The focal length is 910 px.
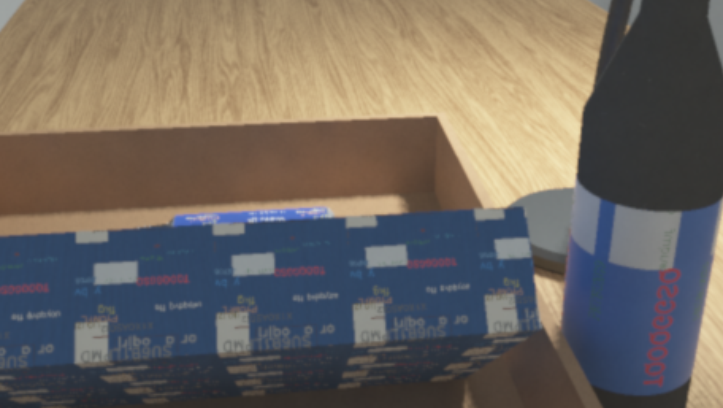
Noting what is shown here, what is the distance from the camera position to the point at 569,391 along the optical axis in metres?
0.44

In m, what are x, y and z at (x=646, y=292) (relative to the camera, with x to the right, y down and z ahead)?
(0.145, 0.045, 0.456)

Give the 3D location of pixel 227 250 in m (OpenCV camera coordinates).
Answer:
(-0.057, 0.020, 0.386)

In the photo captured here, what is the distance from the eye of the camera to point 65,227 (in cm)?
75.3

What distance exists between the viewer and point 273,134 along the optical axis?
30.26 inches

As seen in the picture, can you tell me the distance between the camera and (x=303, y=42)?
126.1 cm

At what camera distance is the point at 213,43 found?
1.26m

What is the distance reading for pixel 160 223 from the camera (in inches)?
29.88

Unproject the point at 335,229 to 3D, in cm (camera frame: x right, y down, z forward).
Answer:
(-1.1, 1.1, 39.2)

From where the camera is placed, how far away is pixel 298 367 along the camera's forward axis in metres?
0.44

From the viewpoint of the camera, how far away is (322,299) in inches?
15.04

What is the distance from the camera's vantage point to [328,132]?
773 mm
